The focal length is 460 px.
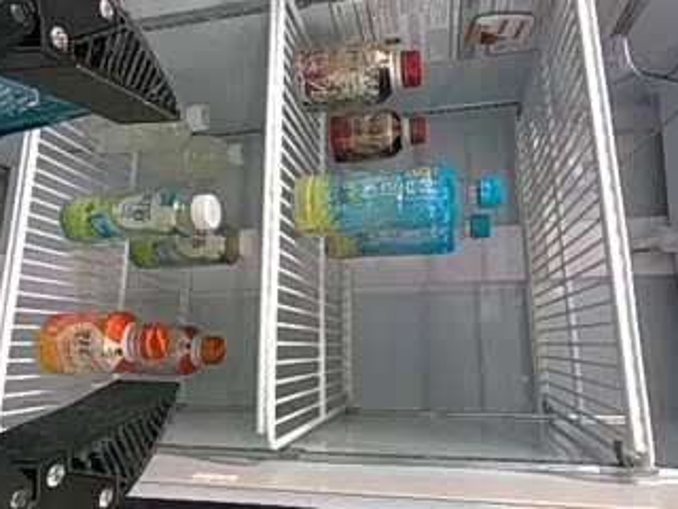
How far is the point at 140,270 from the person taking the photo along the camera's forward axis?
701 millimetres

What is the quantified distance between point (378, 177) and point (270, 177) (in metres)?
0.11

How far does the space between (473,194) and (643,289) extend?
37.2cm

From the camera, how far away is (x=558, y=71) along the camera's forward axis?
48.3cm

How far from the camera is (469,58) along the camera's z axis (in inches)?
23.70

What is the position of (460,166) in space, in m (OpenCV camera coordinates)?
(0.196, -0.142, 0.738)

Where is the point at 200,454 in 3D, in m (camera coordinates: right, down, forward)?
(-0.123, 0.178, 0.409)

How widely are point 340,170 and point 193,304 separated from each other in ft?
1.10

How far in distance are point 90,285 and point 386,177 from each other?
17.38 inches

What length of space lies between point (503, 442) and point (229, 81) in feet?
1.87

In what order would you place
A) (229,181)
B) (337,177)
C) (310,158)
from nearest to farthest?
(337,177)
(310,158)
(229,181)

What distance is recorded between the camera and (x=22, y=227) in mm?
487

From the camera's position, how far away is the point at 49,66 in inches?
4.88

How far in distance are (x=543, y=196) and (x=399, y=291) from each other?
25.0 cm

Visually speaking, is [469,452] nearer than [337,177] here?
Yes

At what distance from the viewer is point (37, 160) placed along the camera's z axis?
0.52 metres

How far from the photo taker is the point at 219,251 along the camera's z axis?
2.020ft

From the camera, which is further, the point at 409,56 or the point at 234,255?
the point at 234,255

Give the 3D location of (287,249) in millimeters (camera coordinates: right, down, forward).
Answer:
(-56, -6, 497)

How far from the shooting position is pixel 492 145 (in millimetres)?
732

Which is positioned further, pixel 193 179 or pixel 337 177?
pixel 193 179

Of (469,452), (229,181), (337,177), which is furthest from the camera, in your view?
(229,181)

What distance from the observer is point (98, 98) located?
0.494ft
